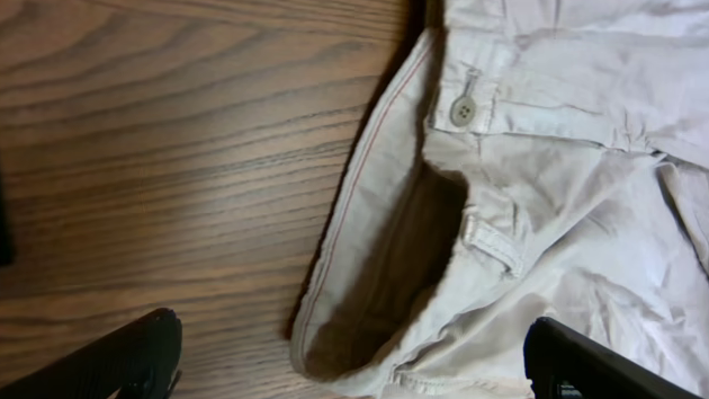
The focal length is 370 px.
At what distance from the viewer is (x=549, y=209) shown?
0.747ft

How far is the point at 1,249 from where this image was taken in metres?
0.14

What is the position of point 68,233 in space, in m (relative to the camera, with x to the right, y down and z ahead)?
(-0.124, 0.015, 0.157)

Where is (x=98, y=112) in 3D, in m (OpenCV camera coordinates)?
(-0.112, -0.038, 0.160)

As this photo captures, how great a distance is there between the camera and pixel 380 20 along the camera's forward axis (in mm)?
215

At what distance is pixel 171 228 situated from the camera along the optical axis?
173mm

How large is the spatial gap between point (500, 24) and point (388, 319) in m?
0.18

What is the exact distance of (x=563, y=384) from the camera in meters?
0.08

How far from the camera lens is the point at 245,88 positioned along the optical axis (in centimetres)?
18.5

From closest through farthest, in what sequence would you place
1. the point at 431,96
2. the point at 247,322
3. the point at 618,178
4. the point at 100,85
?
the point at 100,85 < the point at 247,322 < the point at 431,96 < the point at 618,178

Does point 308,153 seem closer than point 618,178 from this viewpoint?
Yes

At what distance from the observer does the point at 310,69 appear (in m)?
0.20

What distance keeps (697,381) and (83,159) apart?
51.5 centimetres

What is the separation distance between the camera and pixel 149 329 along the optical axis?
0.08 metres

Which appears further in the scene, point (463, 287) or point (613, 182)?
point (613, 182)

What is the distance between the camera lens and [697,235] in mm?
336

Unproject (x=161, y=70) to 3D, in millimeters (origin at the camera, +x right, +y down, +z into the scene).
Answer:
(-90, -60, 170)

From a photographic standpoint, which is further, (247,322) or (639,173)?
(639,173)

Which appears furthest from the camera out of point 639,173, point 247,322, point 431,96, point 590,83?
point 639,173

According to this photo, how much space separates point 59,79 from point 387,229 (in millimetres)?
172

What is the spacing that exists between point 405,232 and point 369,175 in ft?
0.13

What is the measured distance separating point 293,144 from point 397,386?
0.481 feet

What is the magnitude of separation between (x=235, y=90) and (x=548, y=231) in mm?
199
